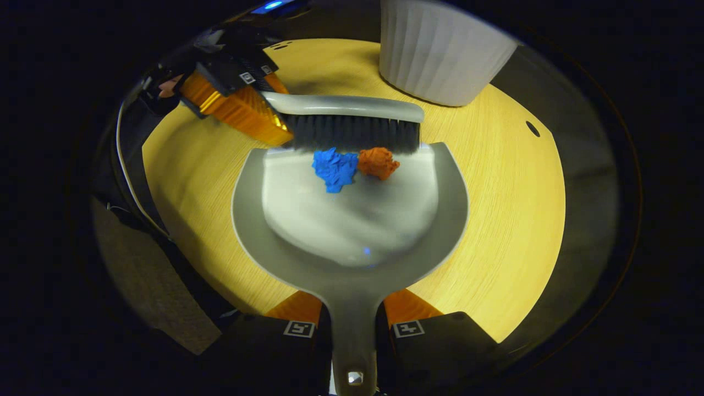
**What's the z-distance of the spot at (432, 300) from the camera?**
16 cm

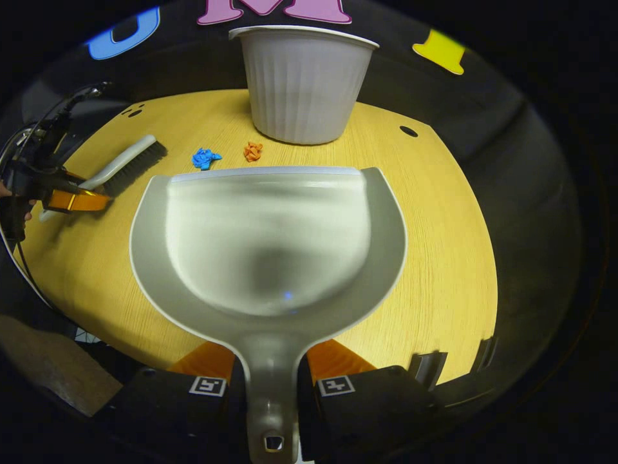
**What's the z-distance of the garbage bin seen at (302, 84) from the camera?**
22 cm

